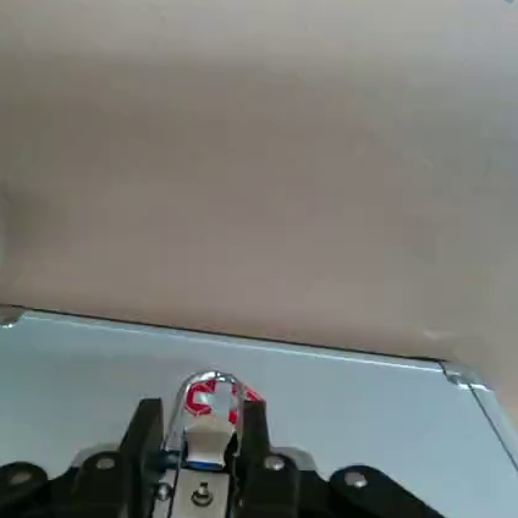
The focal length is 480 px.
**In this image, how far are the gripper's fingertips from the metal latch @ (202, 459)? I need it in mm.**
About 14 millimeters.

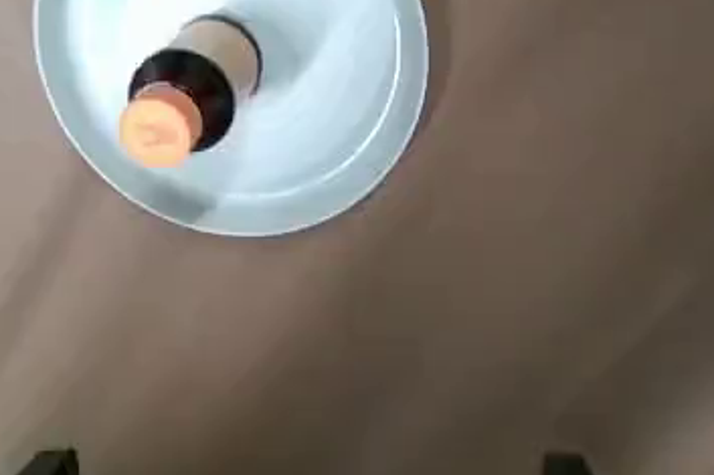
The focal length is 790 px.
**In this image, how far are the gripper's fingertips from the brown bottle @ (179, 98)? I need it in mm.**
About 177 millimeters.

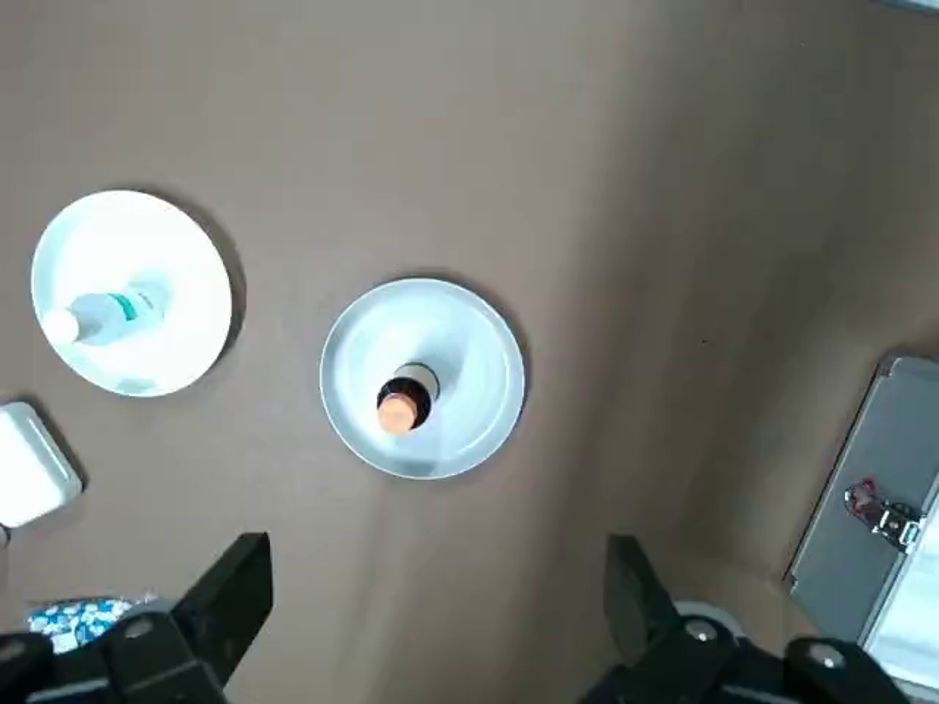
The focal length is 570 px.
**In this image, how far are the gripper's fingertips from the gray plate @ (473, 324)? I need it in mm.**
About 365 millimeters.

